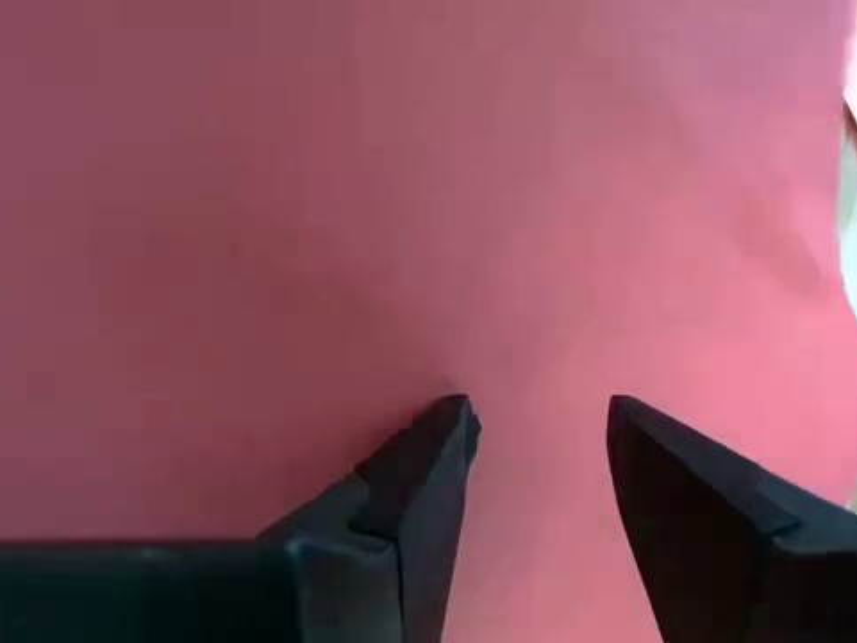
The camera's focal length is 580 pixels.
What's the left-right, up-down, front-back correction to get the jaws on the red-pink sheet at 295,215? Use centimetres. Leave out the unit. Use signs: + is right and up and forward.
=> [-4.0, +4.1, -0.7]
